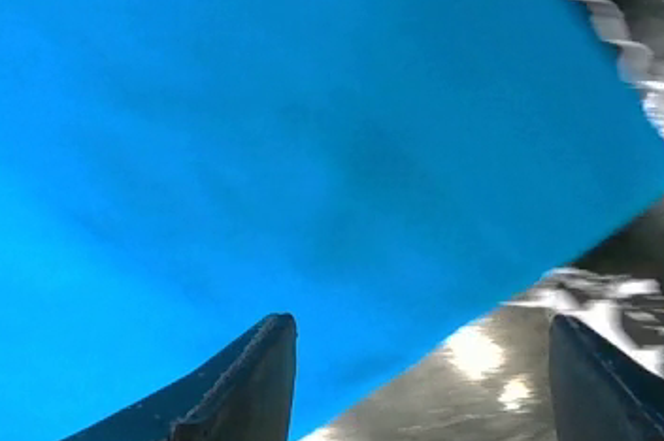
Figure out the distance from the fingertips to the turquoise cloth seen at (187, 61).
0.072 m.

